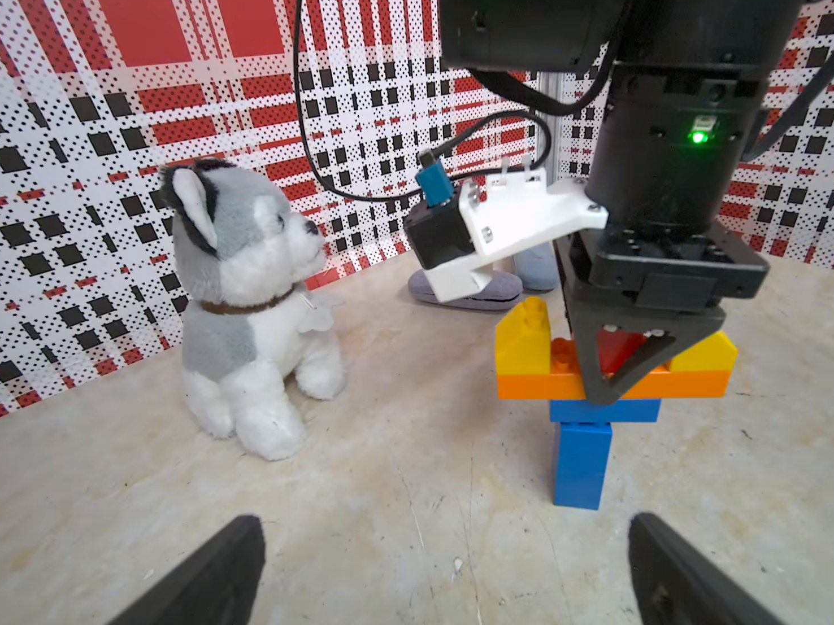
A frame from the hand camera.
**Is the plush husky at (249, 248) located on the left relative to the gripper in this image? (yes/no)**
yes

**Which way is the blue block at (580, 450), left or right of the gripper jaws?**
right

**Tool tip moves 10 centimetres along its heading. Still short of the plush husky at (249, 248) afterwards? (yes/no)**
yes

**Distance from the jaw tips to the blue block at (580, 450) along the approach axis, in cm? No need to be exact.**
roughly 12 centimetres

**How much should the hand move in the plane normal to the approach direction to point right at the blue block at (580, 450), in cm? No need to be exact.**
9 centimetres right, 10 centimetres down

